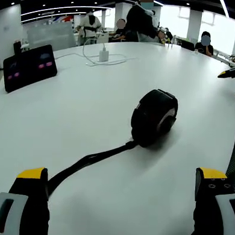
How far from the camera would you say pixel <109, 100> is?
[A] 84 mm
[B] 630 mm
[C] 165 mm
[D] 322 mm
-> [D] 322 mm
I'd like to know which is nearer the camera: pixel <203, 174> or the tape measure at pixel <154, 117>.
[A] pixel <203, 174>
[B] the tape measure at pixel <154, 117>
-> [A] pixel <203, 174>
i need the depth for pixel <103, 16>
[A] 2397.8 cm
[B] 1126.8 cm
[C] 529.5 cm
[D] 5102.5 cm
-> [C] 529.5 cm
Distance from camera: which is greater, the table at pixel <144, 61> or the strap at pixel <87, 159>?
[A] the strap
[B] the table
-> [B] the table
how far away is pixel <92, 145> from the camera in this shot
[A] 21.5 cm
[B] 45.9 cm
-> [A] 21.5 cm
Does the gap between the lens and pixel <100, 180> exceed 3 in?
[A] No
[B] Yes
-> [B] Yes
